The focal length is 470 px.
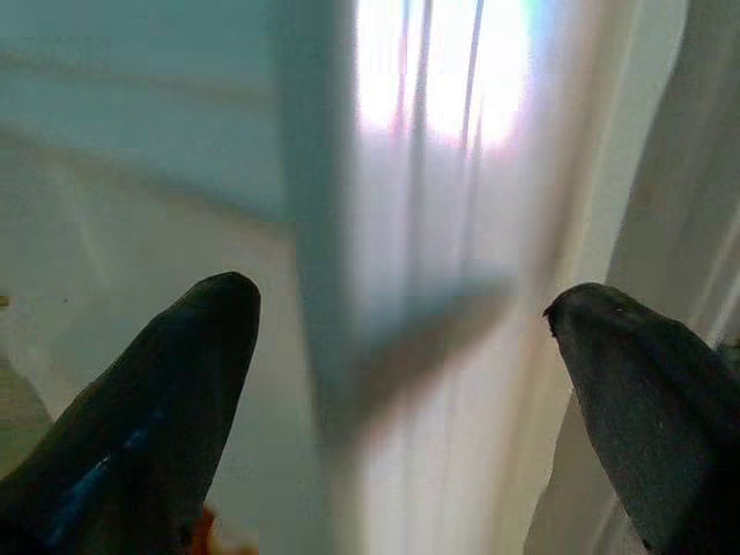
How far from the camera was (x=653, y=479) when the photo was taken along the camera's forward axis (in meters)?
0.07

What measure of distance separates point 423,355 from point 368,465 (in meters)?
0.03

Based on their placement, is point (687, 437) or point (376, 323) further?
point (376, 323)

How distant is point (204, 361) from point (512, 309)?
7.6 cm

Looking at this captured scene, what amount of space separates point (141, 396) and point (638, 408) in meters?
0.07

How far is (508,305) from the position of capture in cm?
11.5

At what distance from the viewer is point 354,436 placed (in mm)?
103

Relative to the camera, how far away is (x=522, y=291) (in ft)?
0.39

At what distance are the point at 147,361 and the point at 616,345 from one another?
7.1cm

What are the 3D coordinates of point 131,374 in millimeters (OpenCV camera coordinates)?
(-31, 13, 61)

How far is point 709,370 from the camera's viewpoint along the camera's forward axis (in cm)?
6.4

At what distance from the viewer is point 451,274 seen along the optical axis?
3.89 inches

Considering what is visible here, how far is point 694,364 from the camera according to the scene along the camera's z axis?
7.5cm

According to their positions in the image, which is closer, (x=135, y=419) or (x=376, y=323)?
(x=135, y=419)

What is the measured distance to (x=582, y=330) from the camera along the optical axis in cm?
8.0

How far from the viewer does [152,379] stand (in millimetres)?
62

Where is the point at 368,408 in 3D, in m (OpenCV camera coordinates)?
(0.000, 0.029, 0.100)

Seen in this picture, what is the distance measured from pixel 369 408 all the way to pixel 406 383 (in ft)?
0.03

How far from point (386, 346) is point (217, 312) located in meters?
0.03

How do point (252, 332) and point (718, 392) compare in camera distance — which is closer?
point (718, 392)

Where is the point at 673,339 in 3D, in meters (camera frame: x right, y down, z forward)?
(0.053, 0.011, 0.079)
